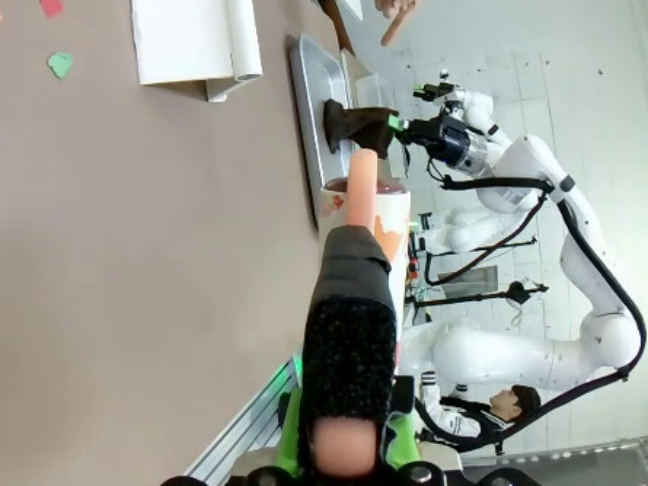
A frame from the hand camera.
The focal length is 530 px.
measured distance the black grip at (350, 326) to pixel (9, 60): 301 millimeters
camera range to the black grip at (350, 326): 102 millimeters
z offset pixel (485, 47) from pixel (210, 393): 3215 millimeters
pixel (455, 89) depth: 2192 millimeters
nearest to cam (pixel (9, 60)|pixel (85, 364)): pixel (9, 60)
